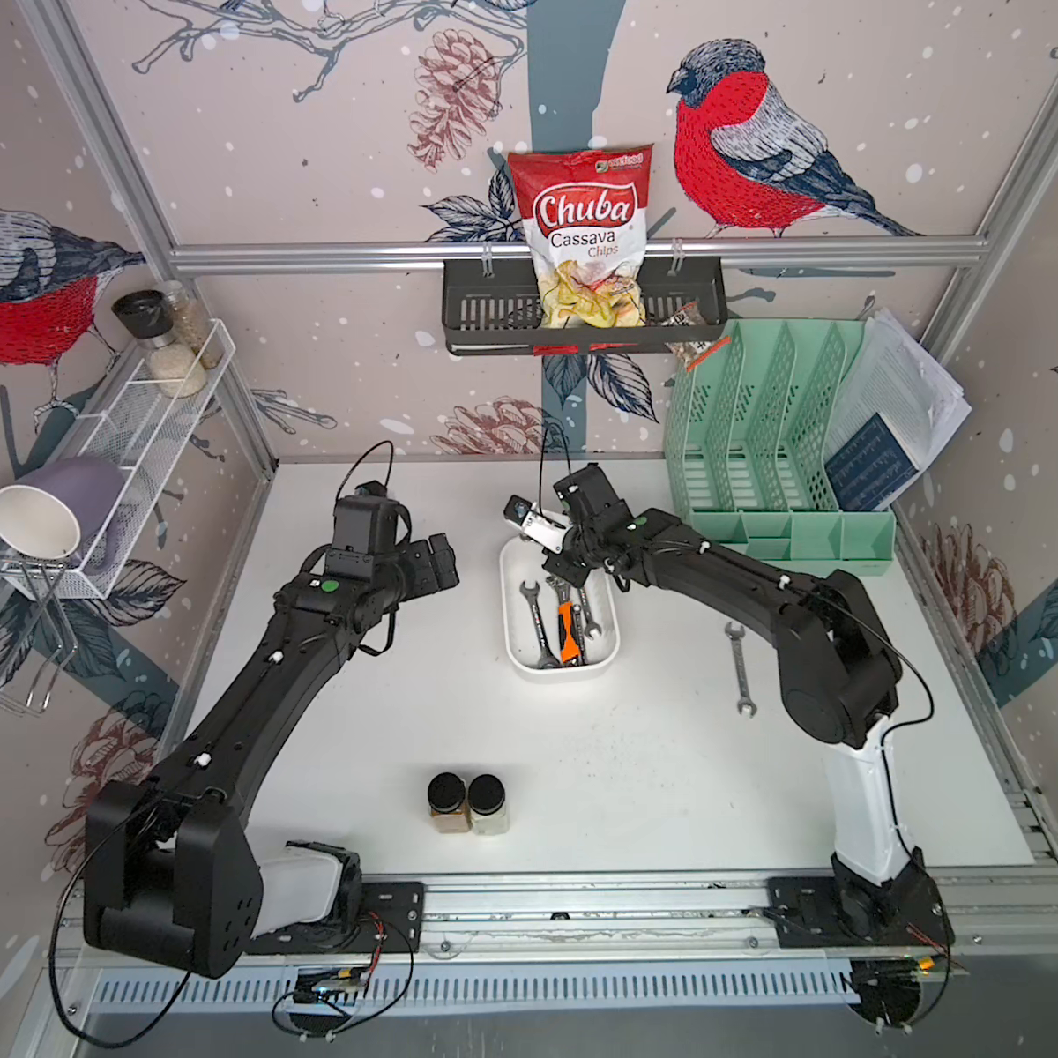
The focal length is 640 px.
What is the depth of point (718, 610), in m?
0.64
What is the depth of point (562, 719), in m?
0.91
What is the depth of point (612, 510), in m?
0.76
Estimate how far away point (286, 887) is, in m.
0.55
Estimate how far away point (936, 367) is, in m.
0.94
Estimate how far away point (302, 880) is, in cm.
58.6
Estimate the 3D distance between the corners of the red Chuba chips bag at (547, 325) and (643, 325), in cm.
13.4
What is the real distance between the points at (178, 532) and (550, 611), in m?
0.60
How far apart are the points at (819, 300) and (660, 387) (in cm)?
29.8
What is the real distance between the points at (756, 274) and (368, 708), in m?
0.90
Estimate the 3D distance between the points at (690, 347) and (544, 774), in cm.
62.3
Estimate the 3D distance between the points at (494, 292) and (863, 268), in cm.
58.7
